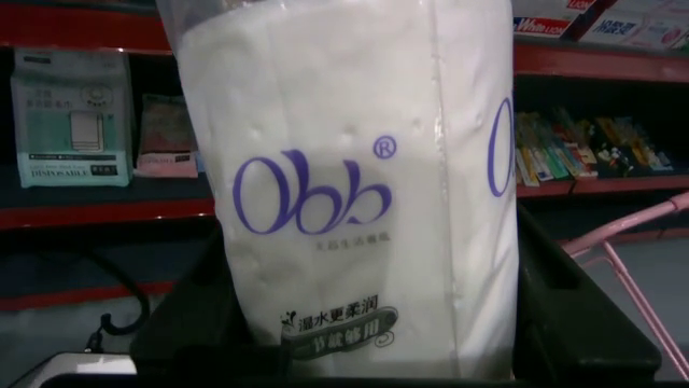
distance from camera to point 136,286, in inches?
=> 38.1 inches
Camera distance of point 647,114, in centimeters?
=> 107.3 centimeters
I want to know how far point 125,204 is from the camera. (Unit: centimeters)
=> 70.2 centimeters
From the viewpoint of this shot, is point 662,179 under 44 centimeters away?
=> no
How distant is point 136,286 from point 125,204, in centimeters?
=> 38.1 centimeters
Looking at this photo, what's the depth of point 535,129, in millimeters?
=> 953 millimeters
